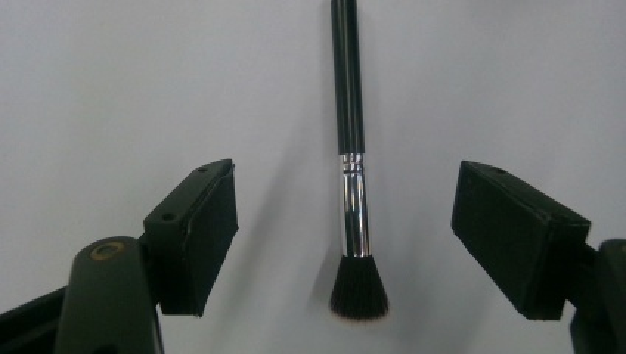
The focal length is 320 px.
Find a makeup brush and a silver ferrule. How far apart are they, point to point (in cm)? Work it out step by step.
Makeup brush: at (359, 303), depth ≈ 14.0 cm
Silver ferrule: at (353, 204), depth ≈ 14.6 cm
Offset in the image plane ≈ 4.3 cm
Depth offset = 14.6 - 14.0 = 0.6 cm
Total distance = √(offset in the image plane² + depth offset²) = √(4.3² + 0.6²) = 4.3 cm
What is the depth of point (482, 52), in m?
0.15
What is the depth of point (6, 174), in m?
0.15
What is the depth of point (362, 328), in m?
0.16
